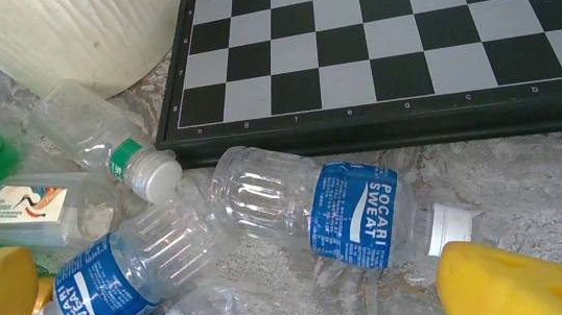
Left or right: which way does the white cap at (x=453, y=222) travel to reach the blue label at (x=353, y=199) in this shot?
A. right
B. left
B.
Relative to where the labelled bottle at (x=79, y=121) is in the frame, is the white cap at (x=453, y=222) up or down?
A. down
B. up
A.
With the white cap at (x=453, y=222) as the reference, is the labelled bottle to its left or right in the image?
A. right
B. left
B.
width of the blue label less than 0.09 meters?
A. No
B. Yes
B.
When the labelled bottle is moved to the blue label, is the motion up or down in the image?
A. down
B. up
A.
